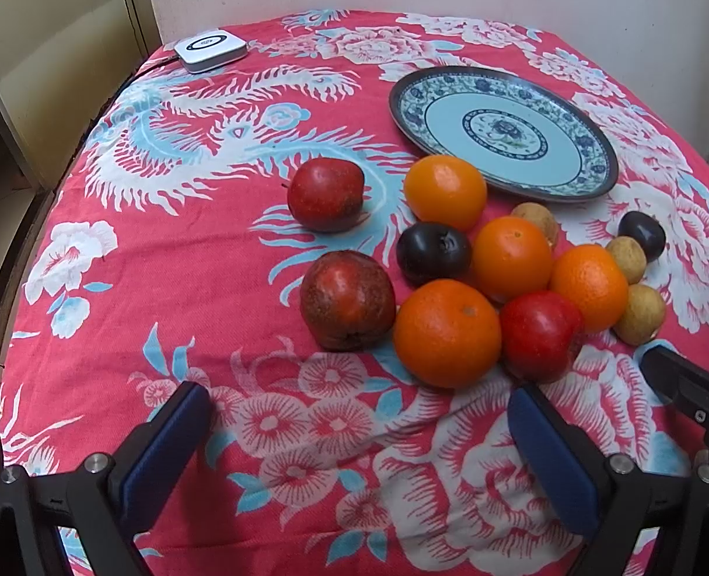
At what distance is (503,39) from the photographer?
326 mm

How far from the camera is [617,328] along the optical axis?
11.5cm

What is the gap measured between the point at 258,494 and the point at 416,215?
0.120m

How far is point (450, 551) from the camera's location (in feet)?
0.274

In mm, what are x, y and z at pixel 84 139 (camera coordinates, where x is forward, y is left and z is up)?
(1263, 1319, 718)

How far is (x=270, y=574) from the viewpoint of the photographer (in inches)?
3.13

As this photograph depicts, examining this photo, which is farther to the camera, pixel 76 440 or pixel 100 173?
pixel 100 173

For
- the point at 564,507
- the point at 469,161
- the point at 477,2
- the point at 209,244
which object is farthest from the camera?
the point at 477,2

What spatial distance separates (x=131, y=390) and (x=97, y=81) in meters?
2.035

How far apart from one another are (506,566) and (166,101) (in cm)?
33.2

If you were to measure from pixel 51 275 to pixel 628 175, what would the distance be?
0.359m

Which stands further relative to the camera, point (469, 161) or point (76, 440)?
point (469, 161)

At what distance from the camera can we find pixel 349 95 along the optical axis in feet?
0.718

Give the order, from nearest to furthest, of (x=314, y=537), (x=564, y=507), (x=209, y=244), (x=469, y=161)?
(x=564, y=507) → (x=314, y=537) → (x=209, y=244) → (x=469, y=161)

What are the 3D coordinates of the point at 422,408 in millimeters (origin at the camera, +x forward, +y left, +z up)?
(106, -21, -38)

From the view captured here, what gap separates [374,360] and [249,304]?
0.051 meters

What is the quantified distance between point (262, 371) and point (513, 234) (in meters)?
0.097

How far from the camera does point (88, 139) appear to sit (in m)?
0.211

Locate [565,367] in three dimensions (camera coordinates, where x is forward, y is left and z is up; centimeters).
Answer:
(9.5, -6.5, -2.5)

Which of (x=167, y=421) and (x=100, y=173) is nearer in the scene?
(x=167, y=421)

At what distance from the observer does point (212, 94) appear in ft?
0.741

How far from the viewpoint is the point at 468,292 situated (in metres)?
0.104

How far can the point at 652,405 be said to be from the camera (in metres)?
0.102
